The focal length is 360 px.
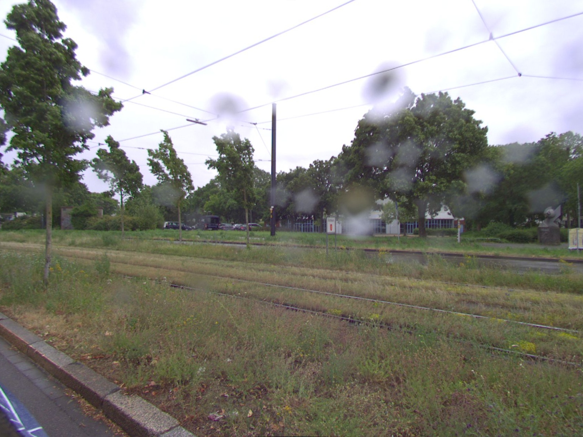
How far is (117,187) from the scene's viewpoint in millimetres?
23875

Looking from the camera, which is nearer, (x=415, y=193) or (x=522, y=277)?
(x=522, y=277)

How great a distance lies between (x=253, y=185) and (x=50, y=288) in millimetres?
11670

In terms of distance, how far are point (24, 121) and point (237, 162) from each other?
33.7ft

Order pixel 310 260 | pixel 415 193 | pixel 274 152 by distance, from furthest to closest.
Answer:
pixel 274 152, pixel 415 193, pixel 310 260

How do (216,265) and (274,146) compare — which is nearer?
(216,265)

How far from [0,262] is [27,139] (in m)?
3.54

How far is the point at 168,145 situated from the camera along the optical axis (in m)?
20.7

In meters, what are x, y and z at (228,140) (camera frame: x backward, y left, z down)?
(-17.44, 3.02, -3.63)

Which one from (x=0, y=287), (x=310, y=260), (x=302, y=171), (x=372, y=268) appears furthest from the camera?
(x=302, y=171)

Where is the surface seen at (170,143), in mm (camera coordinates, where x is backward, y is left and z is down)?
(-20904, 6934, -4181)

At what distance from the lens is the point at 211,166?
18.2m

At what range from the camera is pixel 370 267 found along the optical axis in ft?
37.2

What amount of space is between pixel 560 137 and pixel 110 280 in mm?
75670

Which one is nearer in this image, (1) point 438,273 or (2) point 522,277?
(2) point 522,277

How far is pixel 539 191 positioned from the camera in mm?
46351

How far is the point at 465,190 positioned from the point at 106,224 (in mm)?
39342

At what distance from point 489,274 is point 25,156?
35.9 ft

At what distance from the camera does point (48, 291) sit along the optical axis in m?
6.34

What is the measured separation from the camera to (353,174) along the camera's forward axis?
33568mm

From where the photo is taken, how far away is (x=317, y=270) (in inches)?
430

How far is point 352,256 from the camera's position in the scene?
12951 millimetres

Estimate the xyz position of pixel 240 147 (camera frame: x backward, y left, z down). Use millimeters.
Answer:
(-17601, 2479, -3339)
